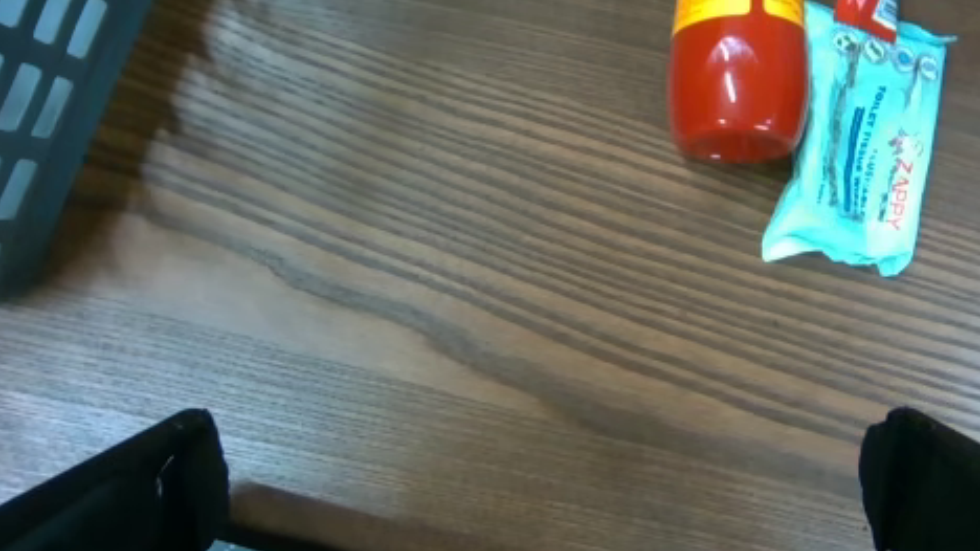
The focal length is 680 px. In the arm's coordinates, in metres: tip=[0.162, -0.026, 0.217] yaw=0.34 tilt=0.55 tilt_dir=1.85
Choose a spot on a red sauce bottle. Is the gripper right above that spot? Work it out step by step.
Red sauce bottle: at (742, 51)
Spot straight below the gripper: (533, 322)
Offset right in the picture: about 0.086 m
Offset up in the picture: about 0.116 m
Picture right, in the arm's axes = (cos(yaw), sin(yaw)) = (cos(0.34), sin(0.34)) = (0.943, 0.333)
Picture up, in the arm's axes = (-sin(yaw), cos(yaw)) = (-0.333, 0.943)
Move = offset right * picture right + offset up * picture up = 0.086 * (0.943, 0.333) + 0.116 * (-0.333, 0.943) = (0.042, 0.138) m
New position = tip + move = (0.162, -0.026) + (0.042, 0.138) = (0.204, 0.112) m
Distance to move = sqrt(0.042^2 + 0.138^2) = 0.144 m
Lined up (within 0.02 m)? 0.144 >= 0.02, so no
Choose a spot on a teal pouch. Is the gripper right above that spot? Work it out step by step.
Teal pouch: at (849, 208)
Spot straight below the gripper: (533, 322)
Offset right in the picture: about 0.143 m
Offset up in the picture: about 0.053 m
Picture right, in the arm's axes = (cos(yaw), sin(yaw)) = (cos(0.34), sin(0.34)) = (0.943, 0.333)
Picture up, in the arm's axes = (-sin(yaw), cos(yaw)) = (-0.333, 0.943)
Move = offset right * picture right + offset up * picture up = 0.143 * (0.943, 0.333) + 0.053 * (-0.333, 0.943) = (0.117, 0.098) m
New position = tip + move = (0.162, -0.026) + (0.117, 0.098) = (0.279, 0.072) m
Distance to move = sqrt(0.117^2 + 0.098^2) = 0.153 m
Lined up (within 0.02 m)? 0.153 >= 0.02, so no
